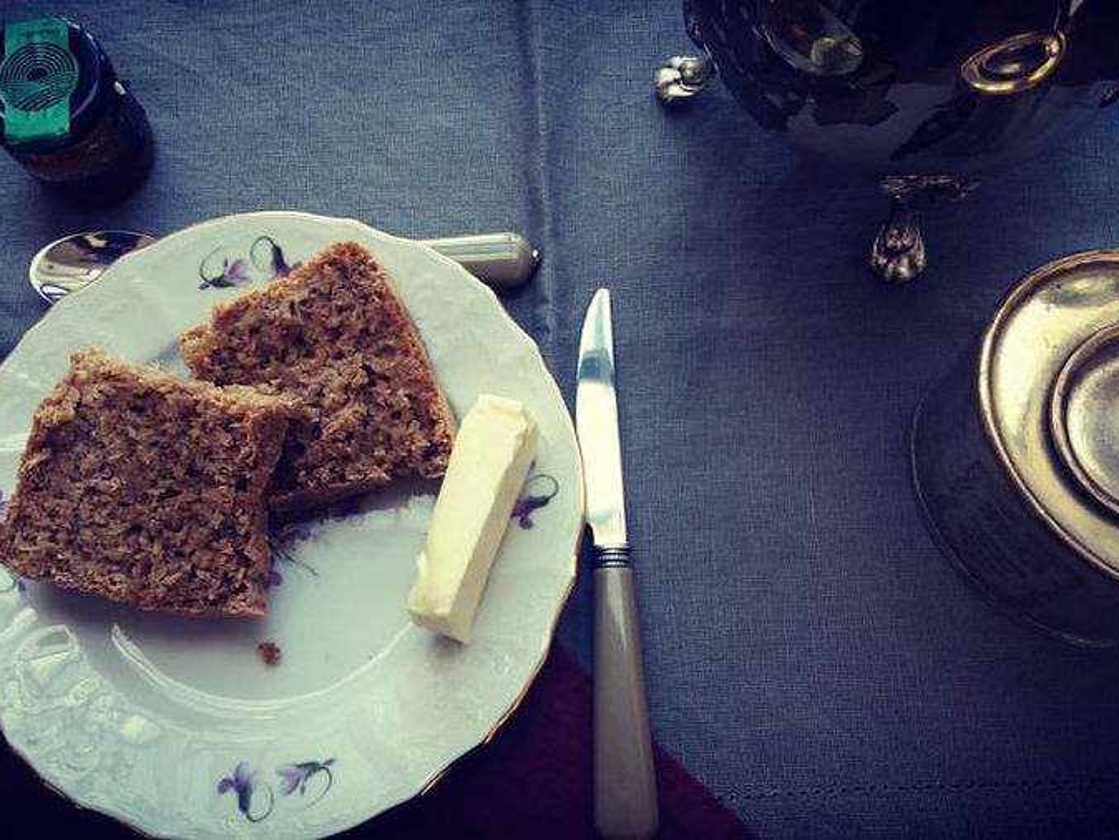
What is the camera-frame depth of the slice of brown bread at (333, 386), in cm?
30.6
